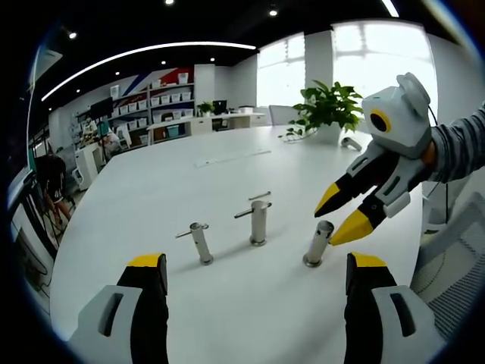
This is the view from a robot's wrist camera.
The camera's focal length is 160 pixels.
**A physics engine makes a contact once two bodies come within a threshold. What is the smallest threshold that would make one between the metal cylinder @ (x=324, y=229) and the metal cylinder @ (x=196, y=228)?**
118 mm.

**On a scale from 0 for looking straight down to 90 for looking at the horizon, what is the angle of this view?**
63°.

